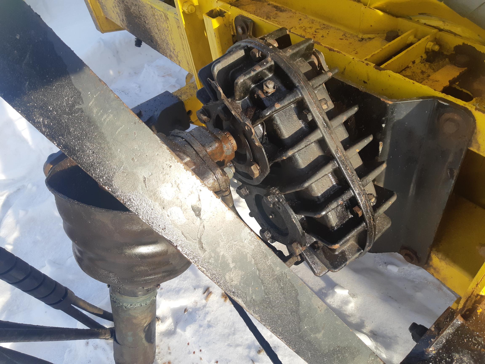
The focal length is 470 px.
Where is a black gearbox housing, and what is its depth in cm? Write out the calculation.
Pixel: (296, 150)
Endpoints: (238, 42), (352, 259)
Apparent size = sqrt((352 - 238)^2 + (259 - 42)^2) = 245 px
Physical size ≈ 38.0 cm
Depth = focal length * physical size / apparent size = 470 * 38.0 / 245 = 72.9 cm
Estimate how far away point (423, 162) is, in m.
0.771
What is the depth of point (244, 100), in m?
0.723
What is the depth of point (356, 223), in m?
0.744
